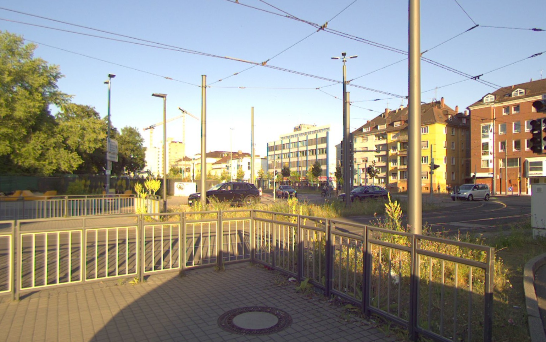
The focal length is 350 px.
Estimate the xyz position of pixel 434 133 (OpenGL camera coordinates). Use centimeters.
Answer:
(3525, 782, -7582)

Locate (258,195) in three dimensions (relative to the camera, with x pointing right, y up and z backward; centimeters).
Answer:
(-80, -126, -1895)

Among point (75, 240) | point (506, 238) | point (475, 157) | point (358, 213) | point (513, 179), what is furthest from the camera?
point (475, 157)

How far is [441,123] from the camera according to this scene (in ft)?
255

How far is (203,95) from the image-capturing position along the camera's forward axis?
1688 cm

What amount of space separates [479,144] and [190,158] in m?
62.8

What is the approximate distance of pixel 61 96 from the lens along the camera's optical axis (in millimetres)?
54722

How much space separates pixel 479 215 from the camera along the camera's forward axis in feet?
48.3

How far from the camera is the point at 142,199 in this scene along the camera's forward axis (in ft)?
45.9

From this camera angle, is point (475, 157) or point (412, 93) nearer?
point (412, 93)

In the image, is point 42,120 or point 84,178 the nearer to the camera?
point 84,178

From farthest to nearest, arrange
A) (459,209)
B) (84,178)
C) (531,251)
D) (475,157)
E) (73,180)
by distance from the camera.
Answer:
(475,157), (84,178), (73,180), (459,209), (531,251)

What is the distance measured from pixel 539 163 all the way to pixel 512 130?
7449mm

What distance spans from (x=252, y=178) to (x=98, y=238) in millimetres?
38366

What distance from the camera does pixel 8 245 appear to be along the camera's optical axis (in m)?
8.04

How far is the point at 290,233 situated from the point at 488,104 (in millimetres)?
74675

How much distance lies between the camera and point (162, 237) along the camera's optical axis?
29.7 feet

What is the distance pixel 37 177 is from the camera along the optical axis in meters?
41.2

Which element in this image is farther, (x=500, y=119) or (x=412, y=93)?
(x=500, y=119)

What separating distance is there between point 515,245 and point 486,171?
6918 cm

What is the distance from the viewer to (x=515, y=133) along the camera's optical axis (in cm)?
6351

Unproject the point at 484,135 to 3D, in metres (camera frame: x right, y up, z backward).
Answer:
(41.24, 6.66, -67.20)

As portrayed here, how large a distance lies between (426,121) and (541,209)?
74.7 m
